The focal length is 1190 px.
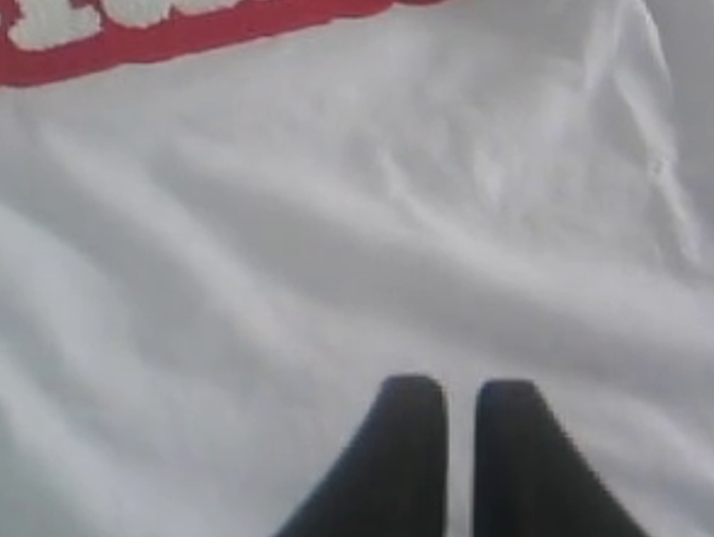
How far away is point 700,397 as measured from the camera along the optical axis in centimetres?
42.6

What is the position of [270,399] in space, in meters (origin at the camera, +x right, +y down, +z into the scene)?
(-0.026, 0.040, 0.377)

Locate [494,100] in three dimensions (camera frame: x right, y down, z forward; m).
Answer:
(0.050, -0.061, 0.429)

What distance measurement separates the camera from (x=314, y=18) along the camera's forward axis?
1.355 feet

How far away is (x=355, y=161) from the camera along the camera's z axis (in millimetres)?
402

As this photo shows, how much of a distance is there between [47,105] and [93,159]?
0.070 feet

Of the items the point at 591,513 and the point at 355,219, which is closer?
the point at 591,513

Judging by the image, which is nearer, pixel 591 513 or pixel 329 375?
pixel 591 513

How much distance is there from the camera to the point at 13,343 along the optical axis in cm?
36.2

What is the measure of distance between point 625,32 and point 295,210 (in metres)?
0.16

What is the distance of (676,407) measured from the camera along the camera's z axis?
0.42m

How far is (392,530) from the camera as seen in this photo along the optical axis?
85 mm

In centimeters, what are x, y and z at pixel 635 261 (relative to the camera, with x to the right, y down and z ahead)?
(10.3, -0.2, 43.5)

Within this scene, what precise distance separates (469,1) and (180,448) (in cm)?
19.0

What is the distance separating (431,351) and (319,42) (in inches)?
4.44

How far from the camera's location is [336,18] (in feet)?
1.36

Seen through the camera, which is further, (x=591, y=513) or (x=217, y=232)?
(x=217, y=232)

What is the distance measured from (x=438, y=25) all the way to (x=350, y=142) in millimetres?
60

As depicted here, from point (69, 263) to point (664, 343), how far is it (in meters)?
0.21

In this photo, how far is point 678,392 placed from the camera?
42.2 centimetres

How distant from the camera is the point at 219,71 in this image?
0.40 metres
